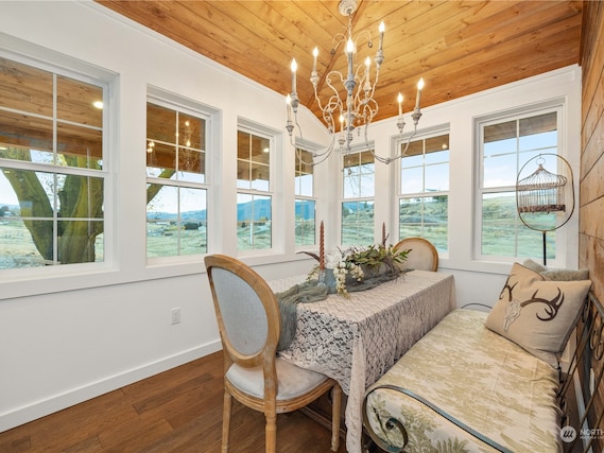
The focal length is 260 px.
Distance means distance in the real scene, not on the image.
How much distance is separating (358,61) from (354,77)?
1.72 meters

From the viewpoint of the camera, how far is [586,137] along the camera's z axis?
75.2 inches

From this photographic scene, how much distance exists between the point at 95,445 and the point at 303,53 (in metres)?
3.56

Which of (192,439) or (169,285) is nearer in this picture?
(192,439)

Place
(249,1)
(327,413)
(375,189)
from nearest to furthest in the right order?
(327,413)
(249,1)
(375,189)

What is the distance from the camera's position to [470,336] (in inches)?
66.3

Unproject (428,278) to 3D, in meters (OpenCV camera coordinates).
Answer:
(1.04, 0.43, 2.20)

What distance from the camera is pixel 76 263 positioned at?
6.41ft

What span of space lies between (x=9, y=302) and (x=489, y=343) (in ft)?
9.59

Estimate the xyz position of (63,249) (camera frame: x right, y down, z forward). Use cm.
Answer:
(-173, 17, 190)

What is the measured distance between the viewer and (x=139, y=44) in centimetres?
214

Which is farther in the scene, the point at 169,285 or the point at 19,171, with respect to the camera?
the point at 169,285

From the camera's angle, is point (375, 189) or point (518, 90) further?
point (375, 189)

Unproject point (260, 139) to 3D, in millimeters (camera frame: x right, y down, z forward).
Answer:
(-520, -1087, 3301)

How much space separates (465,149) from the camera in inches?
114

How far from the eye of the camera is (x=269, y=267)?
124 inches

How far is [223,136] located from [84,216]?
1.39m

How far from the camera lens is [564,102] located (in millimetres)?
2442

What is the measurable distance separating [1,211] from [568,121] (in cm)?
438

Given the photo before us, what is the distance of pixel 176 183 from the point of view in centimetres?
252

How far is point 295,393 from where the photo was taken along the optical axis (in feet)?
4.07

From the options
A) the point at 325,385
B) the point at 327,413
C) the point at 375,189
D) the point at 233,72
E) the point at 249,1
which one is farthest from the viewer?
the point at 375,189

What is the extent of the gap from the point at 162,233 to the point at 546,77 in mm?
3811
